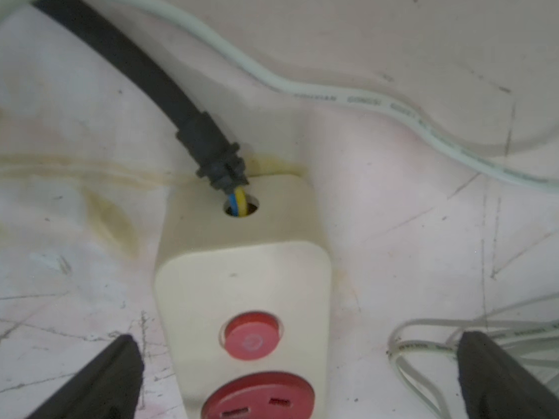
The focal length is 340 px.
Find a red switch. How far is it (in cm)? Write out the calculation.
Pixel: (251, 335)
Edges: (224, 340), (279, 331)
Apparent span = √((279 − 224)² + (340 − 331)²) = 56 px
Real span ≈ 1.6 cm
Distance from the camera = focal length × real span ÷ apparent span = 340 × 1.6 ÷ 56 = 9.7 cm
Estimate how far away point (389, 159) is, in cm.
10.8
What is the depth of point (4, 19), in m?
0.07
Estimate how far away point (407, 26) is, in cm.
9.1
